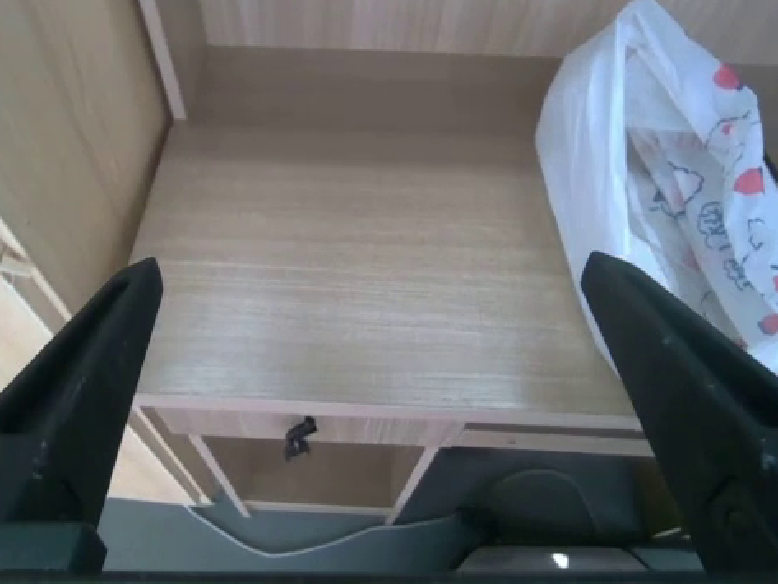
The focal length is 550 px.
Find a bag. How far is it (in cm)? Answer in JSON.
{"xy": [660, 186], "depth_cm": 54.4}
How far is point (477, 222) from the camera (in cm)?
53.3
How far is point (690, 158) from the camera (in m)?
0.525
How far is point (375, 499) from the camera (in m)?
0.965
